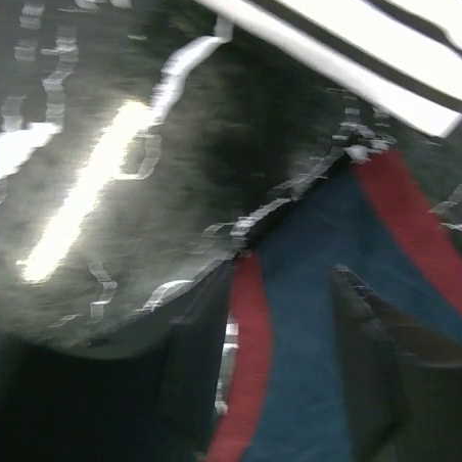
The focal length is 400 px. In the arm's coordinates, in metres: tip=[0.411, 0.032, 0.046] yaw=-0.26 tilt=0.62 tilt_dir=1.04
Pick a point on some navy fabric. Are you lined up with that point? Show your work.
Navy fabric: pixel (334, 227)
Going straight down, the gripper lands at: (266, 242)
Gap right in the picture ≈ 0.030 m
Gap up in the picture ≈ 0.007 m
Picture right, in the arm's axes = (cos(yaw), sin(yaw)) = (cos(-0.26), sin(-0.26)) = (0.966, -0.257)
Picture up, in the arm's axes = (-sin(yaw), cos(yaw)) = (0.257, 0.966)
Move = gap right · picture right + gap up · picture up = 0.030 · (0.966, -0.257) + 0.007 · (0.257, 0.966) = (0.031, -0.001) m
Goal = tip + move = (0.411, 0.032) + (0.031, -0.001) = (0.442, 0.031) m
Distance to move = √(0.031² + (-0.001)²) = 0.031 m
Lined up (within 0.02 m)? 0.031 ≥ 0.02, so no
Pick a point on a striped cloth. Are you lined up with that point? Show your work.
Striped cloth: pixel (420, 42)
Going straight down, the gripper lands at: (266, 242)
Gap right in the picture ≈ 0.051 m
Gap up in the picture ≈ 0.082 m
Picture right, in the arm's axes = (cos(yaw), sin(yaw)) = (cos(-0.26), sin(-0.26)) = (0.966, -0.257)
Picture up, in the arm's axes = (-sin(yaw), cos(yaw)) = (0.257, 0.966)
Move = gap right · picture right + gap up · picture up = 0.051 · (0.966, -0.257) + 0.082 · (0.257, 0.966) = (0.070, 0.066) m
Goal = tip + move = (0.411, 0.032) + (0.070, 0.066) = (0.481, 0.098) m
Distance to move = √(0.070² + 0.066²) = 0.096 m
Lined up (within 0.02 m)? 0.096 ≥ 0.02, so no
